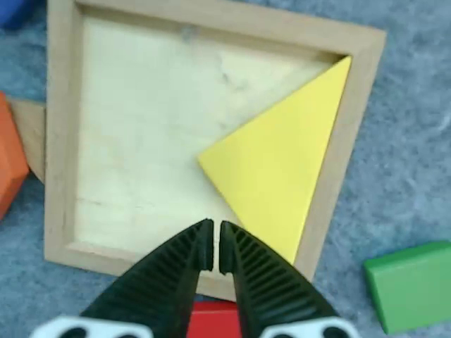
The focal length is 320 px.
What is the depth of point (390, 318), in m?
0.133
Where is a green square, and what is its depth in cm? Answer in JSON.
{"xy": [409, 284], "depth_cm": 12.8}
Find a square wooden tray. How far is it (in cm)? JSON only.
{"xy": [62, 140], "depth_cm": 12.9}
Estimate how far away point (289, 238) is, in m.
0.130
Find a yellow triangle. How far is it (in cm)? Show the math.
Location: (282, 165)
Edges: (228, 134), (322, 161)
Size in pixels = √((322 - 228)² + (161 - 134)²) = 98 px
True size ≈ 3.7 cm
Depth = focal length · true size / size in pixels = 320 · 3.7 / 98 = 12.1 cm
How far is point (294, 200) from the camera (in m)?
0.126
